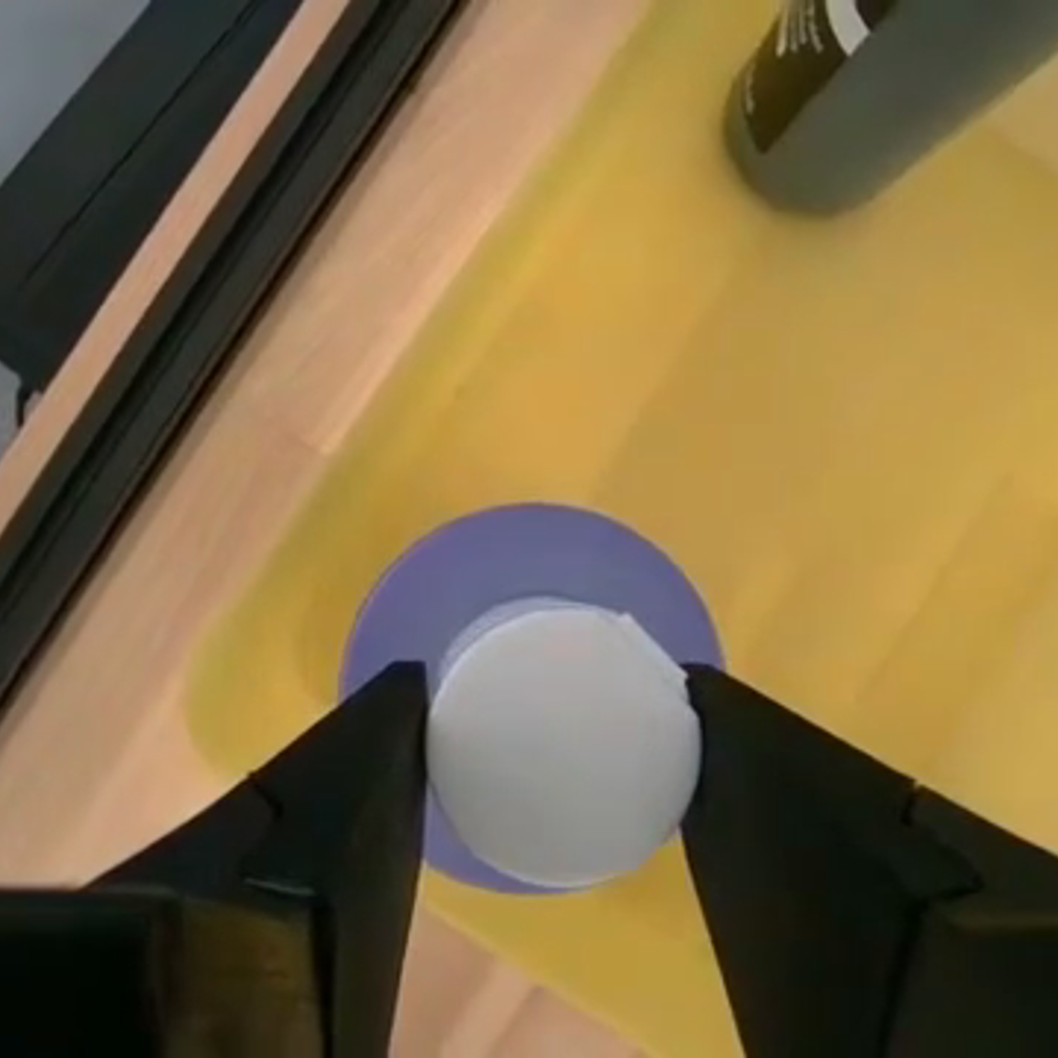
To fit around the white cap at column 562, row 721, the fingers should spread three centimetres.
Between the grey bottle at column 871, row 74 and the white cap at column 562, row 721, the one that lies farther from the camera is the grey bottle.
